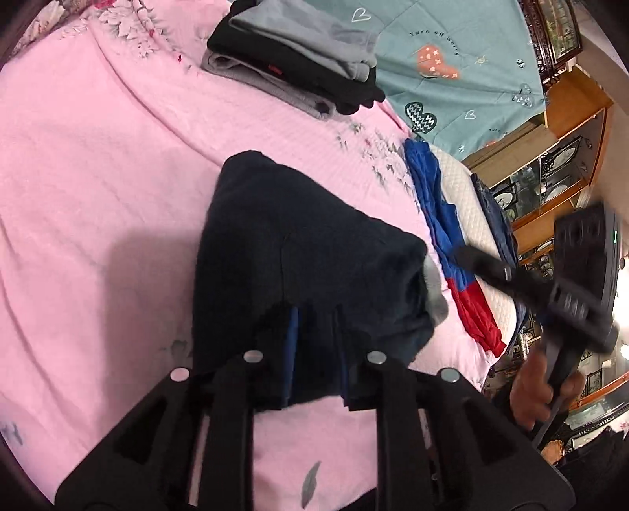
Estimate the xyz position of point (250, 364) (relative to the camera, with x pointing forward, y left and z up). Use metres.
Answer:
(0.078, 0.023, -0.041)

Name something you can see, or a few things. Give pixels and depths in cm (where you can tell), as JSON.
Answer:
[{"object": "pink bed", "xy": [98, 166]}, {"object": "folded dark pants", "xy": [315, 252], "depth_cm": 14.9}]

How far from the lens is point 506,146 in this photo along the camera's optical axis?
0.79 metres

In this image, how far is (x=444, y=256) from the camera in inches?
20.04

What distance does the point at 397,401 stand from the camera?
5.8cm

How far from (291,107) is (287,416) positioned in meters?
0.38

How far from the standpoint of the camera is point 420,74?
51.3 centimetres

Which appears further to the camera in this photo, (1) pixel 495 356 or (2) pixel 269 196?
(1) pixel 495 356

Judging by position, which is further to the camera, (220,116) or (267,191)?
(220,116)

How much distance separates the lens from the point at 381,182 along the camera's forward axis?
430 mm

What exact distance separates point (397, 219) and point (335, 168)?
155 mm

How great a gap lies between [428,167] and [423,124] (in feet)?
0.75

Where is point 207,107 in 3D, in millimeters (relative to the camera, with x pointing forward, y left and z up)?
(215, 119, 158)

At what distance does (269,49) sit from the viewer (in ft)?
0.71

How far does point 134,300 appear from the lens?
0.11 metres

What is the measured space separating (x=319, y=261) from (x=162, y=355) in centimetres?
11.2

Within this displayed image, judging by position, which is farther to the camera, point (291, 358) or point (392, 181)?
point (392, 181)

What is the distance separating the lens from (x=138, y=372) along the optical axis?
95 mm
